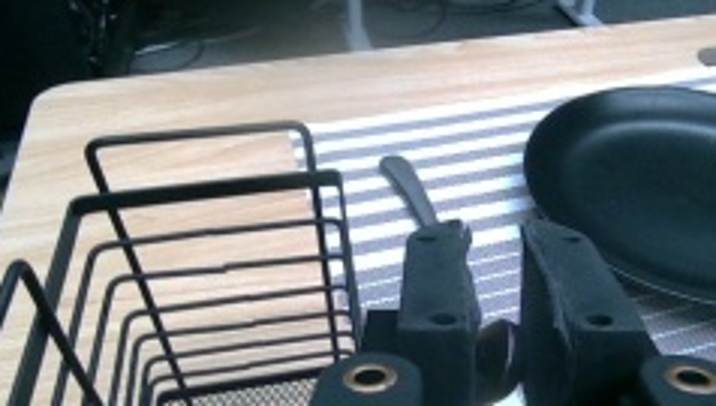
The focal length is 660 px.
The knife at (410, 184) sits 41 centimeters from the camera.
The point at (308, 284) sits 35 centimeters from the camera.
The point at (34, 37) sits 138 centimeters from the camera.
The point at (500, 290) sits 34 centimeters from the camera.
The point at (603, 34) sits 57 centimeters from the camera.
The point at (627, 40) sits 56 centimeters from the camera.
